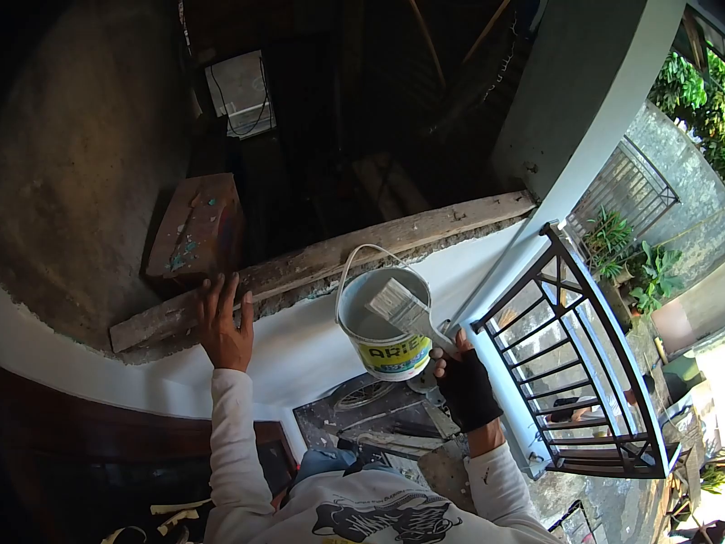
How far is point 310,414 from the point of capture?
2.005 m

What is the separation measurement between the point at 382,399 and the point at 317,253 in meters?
1.855

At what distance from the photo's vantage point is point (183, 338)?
50.3cm

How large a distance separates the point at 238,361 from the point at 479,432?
0.425 meters

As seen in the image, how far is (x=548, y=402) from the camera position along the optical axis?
1.932 meters

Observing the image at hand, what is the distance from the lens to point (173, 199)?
73.8 cm

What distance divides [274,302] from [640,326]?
14.268ft

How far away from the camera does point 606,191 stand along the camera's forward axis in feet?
8.370

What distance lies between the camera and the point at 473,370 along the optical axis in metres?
0.418

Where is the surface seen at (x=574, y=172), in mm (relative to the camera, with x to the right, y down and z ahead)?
(516, -262, 513)

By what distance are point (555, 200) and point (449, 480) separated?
74.4 cm

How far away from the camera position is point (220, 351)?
409 mm

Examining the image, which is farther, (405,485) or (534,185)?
(534,185)

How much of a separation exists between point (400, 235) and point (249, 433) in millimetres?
460

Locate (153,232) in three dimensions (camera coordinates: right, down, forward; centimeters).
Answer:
(-71.2, -14.3, 74.2)

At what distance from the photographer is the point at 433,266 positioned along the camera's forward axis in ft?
2.220

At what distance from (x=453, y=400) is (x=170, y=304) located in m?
0.559

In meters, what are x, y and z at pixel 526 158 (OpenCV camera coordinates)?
(0.419, -0.307, 0.594)

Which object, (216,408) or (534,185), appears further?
(534,185)

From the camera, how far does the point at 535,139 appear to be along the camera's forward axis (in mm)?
541

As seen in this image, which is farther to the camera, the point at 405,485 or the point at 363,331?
the point at 363,331
